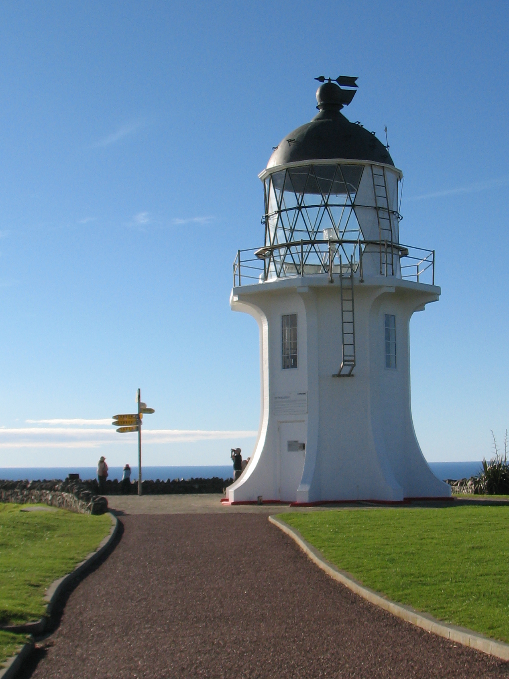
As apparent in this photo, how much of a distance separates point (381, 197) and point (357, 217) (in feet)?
3.08

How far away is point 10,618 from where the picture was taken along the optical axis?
9400 mm

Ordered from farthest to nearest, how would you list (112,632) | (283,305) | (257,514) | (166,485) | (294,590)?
(166,485) → (283,305) → (257,514) → (294,590) → (112,632)

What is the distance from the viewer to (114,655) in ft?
27.3

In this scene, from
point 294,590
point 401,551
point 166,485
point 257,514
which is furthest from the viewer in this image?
point 166,485

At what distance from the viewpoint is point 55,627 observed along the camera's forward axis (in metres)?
9.70

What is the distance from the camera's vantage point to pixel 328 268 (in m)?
24.9

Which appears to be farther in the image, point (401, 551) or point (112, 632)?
point (401, 551)

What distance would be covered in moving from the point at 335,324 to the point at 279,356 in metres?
1.78

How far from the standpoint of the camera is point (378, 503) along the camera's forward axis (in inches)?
928

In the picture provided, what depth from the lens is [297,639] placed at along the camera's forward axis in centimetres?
858

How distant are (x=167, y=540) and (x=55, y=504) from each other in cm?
1098

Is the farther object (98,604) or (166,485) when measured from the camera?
(166,485)

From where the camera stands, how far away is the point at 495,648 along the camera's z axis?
7577 millimetres

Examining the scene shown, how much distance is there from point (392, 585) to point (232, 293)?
15809 mm

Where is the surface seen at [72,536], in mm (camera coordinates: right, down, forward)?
(-3377, 3657, 17360)

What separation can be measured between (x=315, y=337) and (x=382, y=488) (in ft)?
14.3

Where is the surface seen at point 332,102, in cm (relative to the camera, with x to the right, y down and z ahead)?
(231, -696, 2713)

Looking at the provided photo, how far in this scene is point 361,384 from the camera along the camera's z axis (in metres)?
24.5

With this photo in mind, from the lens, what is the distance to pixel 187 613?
33.1ft

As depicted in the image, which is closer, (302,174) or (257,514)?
(257,514)

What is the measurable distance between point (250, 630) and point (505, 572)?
3627 mm

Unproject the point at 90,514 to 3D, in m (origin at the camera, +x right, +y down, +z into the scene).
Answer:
(-3.94, 4.19, 22.39)
